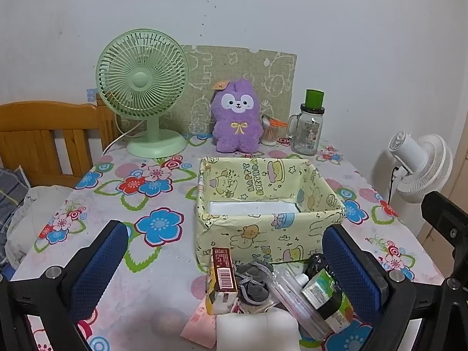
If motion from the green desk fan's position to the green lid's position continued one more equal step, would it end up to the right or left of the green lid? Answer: right
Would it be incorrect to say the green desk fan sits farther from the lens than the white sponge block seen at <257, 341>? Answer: no
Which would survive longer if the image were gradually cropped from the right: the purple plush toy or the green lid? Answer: the purple plush toy
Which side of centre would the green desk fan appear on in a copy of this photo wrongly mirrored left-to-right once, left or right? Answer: right
